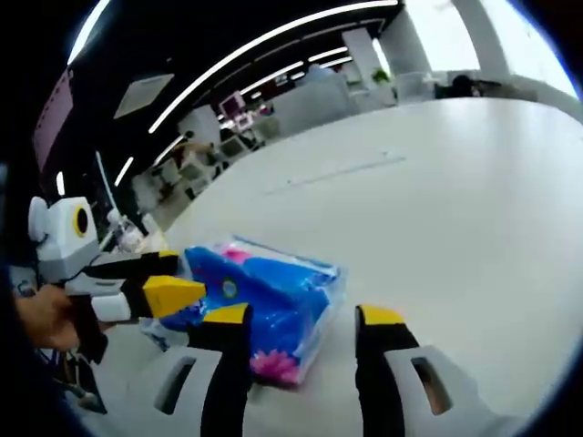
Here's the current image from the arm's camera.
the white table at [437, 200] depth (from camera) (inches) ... 7.1
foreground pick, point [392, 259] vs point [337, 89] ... point [392, 259]
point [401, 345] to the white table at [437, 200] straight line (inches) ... 7.2
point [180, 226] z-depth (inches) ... 20.7
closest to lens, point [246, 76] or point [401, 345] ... point [401, 345]
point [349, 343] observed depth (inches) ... 4.6
